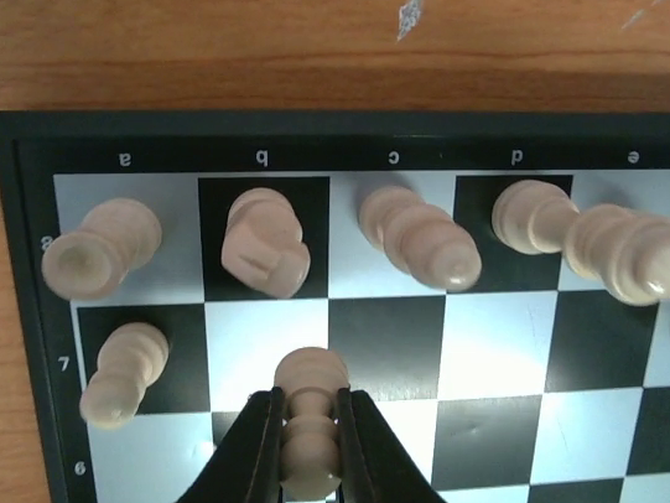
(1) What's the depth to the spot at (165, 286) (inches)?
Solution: 4.7
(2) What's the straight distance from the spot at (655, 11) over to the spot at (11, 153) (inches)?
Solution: 6.7
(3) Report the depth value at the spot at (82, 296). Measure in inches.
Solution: 3.4
